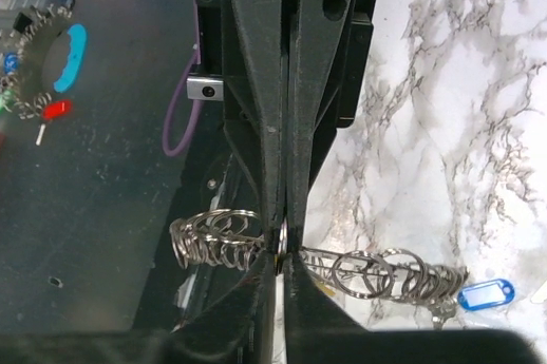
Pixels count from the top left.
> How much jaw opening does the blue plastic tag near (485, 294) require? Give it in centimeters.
Maybe 2.4 cm.
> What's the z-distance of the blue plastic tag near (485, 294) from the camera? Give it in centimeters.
About 37.2 cm.
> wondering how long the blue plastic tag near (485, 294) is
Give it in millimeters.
About 49 mm.
